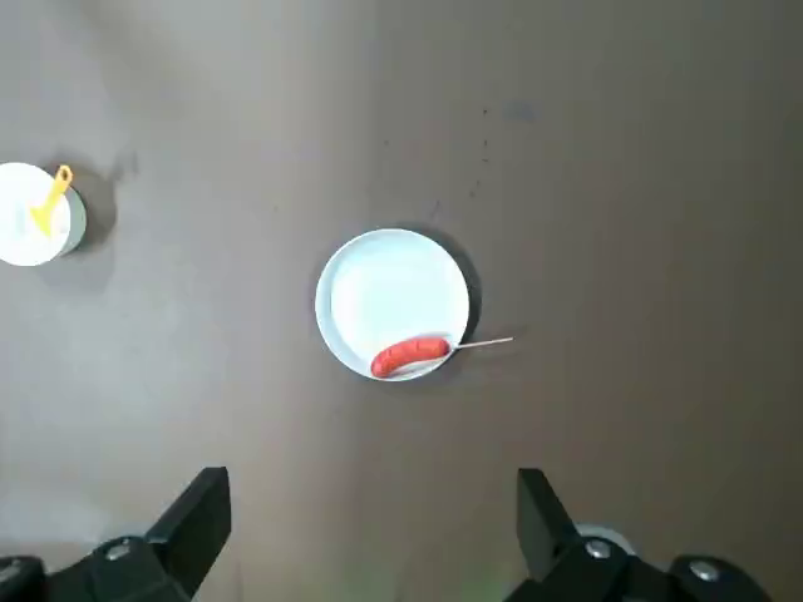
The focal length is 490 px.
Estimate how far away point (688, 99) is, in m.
0.556
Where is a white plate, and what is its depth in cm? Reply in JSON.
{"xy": [392, 287], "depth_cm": 59.5}
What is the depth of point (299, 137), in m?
0.581
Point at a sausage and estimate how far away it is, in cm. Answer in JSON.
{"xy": [422, 348], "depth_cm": 57.7}
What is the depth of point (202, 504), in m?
0.119
